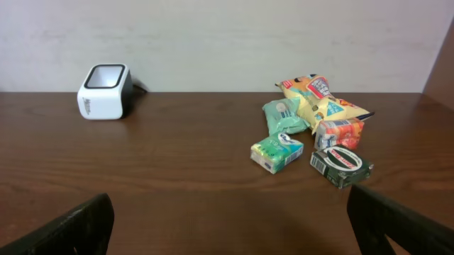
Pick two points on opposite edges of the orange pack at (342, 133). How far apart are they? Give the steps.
Actual span ~ 7.0 cm
Endpoints: (316, 134), (360, 133)
Apparent span = sqrt((360 - 316)**2 + (134 - 133)**2) = 44 px
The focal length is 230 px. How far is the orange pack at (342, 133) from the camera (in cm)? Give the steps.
Distance = focal length * actual span / apparent span = 230 * 7.0 / 44 = 36.6 cm
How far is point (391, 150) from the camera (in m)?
0.40
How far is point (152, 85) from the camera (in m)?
0.61
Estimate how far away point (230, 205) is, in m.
0.30
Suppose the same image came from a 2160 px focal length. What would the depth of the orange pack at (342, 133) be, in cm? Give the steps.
Distance = focal length * actual span / apparent span = 2160 * 7.0 / 44 = 343.6 cm
